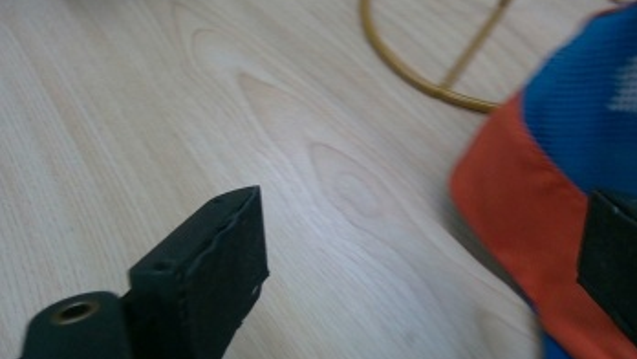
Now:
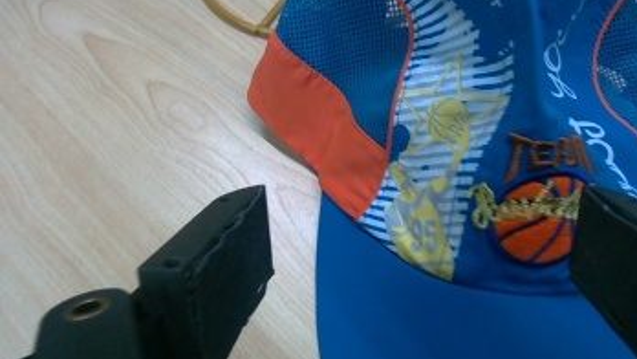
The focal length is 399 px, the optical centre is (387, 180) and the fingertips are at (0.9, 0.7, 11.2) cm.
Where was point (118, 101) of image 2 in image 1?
[275, 163]
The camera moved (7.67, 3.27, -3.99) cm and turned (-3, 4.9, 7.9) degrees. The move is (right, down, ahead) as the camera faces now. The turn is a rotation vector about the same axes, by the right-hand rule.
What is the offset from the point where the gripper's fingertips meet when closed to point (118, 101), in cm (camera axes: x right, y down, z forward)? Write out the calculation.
In image 1: (275, 163)
Lens distortion: small
Without the rotation = (275, 163) rotated by (3, -4.9, -7.9) degrees = (234, 160)
Shift in x = 234 - 118 = 116 px
Pixels from centre = 234 - 387 = -153 px
Depth = (focal length * move right - pixels from centre * move ahead) / shift = (399 * 7.67 - (-153) * (-3.99)) / 116 = (3060.33 - 610.47) / 116 = 2449.86 / 116 = 21.1 cm
Right of the camera ~ -14.4 cm
Down from the camera ~ -4.2 cm
Offset = (right, down, depth) - fingertips = (-14.4, -4.2, 21.1) - (0.9, 0.7, 11.2) = (-15.3, -4.9, 9.9) cm
Would closing now pinch that exact spot? no
